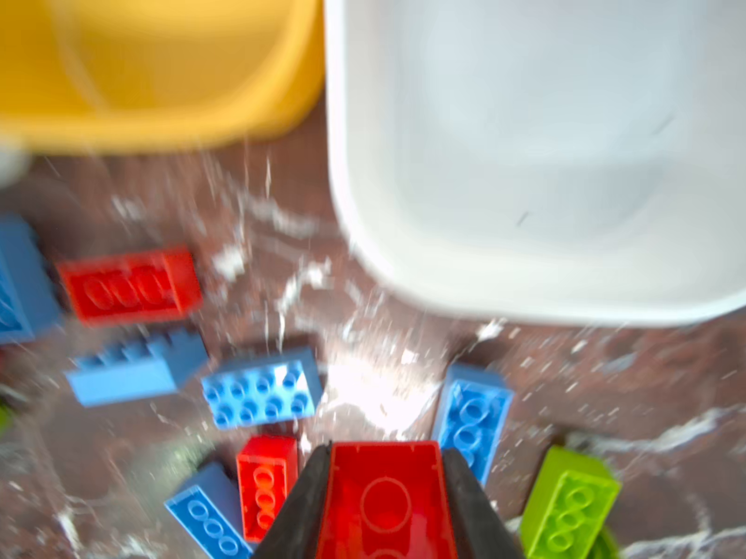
In distance from the camera, the red lego seen at (x=386, y=515) compared with the blue brick seen at (x=271, y=389) is closer.
To reach the blue lego seen at (x=147, y=367), the blue brick seen at (x=271, y=389) would have to move horizontally in the image, toward the left.
To place the red lego seen at (x=386, y=515) at the blue brick seen at (x=271, y=389), the robot would have to move it horizontally to the left in the image.
For the red lego seen at (x=386, y=515) versus the blue lego seen at (x=147, y=367) in the camera frame, the vertical direction is down.
Pushing the red lego seen at (x=386, y=515) to the blue lego seen at (x=147, y=367) moves it, in depth from the camera, farther
